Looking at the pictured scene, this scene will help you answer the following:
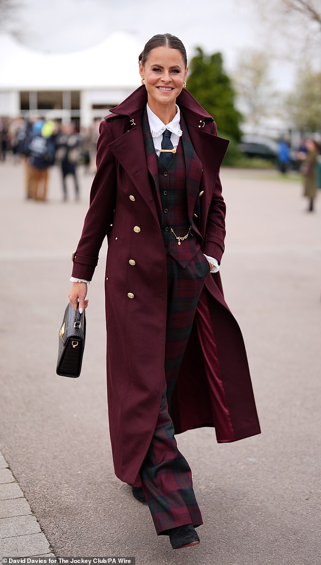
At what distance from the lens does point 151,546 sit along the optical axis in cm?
317

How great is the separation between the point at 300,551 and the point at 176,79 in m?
2.04

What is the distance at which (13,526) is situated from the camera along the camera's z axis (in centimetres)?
327

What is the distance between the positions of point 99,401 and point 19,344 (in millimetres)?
1454

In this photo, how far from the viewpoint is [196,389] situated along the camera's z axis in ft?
11.4

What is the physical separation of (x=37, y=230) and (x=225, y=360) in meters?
9.50

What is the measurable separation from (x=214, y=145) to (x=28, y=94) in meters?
54.8

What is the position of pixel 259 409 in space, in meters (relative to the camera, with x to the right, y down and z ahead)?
(0.65, 0.83, 4.88)

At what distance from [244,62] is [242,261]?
58.6m

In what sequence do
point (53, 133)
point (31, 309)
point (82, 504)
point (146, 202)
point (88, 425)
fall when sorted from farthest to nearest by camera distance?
point (53, 133) > point (31, 309) > point (88, 425) > point (82, 504) > point (146, 202)

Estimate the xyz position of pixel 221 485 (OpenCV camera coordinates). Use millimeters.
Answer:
(308, 1036, 3791)

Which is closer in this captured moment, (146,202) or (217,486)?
(146,202)

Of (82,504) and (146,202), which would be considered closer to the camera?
(146,202)

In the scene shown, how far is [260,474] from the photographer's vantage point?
3.93 metres

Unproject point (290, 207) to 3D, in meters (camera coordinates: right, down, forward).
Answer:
(3.19, -1.84, 18.25)

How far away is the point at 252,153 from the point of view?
1553 inches

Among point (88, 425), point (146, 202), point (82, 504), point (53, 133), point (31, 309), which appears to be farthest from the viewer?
point (53, 133)

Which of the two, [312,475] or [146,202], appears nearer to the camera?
[146,202]

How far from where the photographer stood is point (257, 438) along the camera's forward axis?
4.43 metres

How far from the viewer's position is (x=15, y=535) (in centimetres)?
320

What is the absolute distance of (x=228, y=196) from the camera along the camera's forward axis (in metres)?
20.7

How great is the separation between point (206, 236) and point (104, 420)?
179 cm

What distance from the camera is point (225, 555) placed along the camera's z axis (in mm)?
3109
